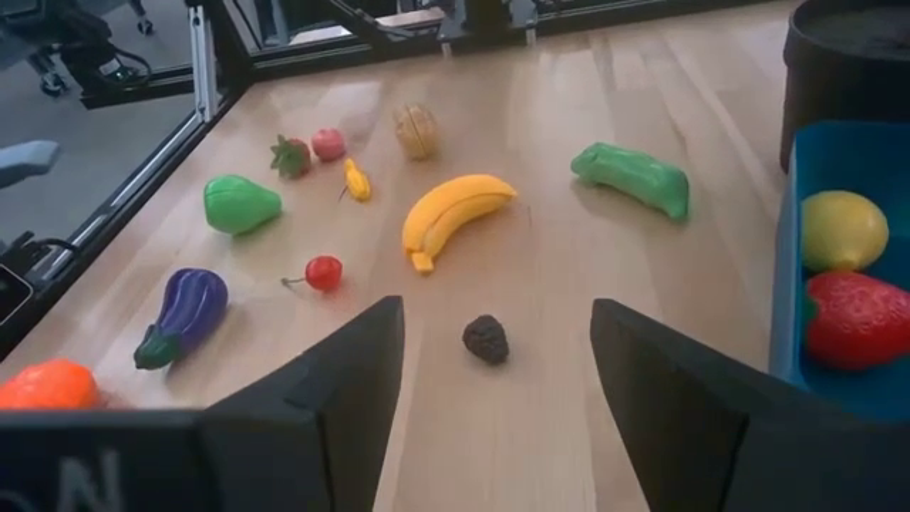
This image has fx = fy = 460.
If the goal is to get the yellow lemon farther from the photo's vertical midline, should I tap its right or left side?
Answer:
left
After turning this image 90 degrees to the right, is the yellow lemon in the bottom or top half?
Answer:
bottom
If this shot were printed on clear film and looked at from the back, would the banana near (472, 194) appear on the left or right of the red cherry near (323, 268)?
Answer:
left
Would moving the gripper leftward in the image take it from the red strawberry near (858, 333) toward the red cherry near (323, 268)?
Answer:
yes
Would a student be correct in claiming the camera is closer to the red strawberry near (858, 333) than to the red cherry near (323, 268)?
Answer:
yes
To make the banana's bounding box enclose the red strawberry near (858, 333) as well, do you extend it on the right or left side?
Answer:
right
